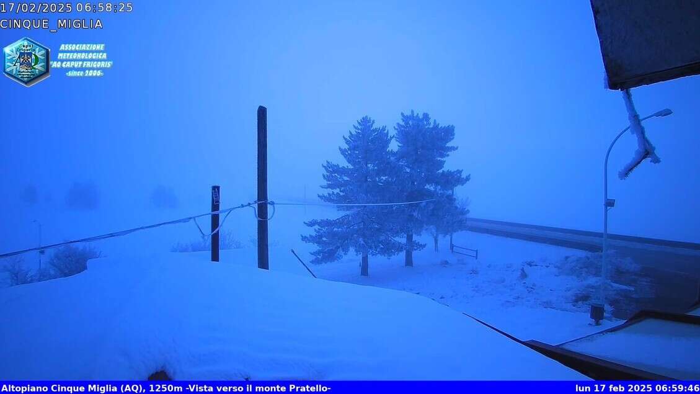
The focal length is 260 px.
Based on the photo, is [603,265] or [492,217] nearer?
[603,265]

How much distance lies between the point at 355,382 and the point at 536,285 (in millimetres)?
17676

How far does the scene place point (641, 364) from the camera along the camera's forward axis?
2986 millimetres

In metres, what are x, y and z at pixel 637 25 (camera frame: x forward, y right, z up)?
(1.96, 2.17, 1.29)

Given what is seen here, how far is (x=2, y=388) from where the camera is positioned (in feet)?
6.68

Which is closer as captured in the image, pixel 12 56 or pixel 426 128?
pixel 12 56

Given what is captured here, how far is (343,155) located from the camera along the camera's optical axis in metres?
19.5

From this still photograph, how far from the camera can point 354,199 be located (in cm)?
1834

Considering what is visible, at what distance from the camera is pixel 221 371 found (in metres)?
2.03

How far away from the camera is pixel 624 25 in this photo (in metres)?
2.00

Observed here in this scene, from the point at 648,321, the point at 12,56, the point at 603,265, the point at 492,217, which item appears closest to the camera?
the point at 648,321

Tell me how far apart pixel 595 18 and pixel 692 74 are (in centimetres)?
84

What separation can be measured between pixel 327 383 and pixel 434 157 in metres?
19.8

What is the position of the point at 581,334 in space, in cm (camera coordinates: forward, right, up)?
(920, 822, -489)

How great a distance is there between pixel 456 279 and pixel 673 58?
17.5 meters

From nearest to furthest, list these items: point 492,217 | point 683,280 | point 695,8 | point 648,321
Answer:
1. point 695,8
2. point 648,321
3. point 683,280
4. point 492,217

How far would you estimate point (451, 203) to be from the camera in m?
20.0

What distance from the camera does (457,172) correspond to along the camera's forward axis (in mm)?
20234

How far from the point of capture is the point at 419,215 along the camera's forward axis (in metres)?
19.4

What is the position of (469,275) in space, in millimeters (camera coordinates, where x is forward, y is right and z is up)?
(18047, 8343, -5446)

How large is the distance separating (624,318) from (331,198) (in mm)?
16145

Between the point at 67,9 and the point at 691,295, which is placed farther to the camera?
the point at 691,295

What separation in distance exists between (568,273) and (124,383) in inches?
864
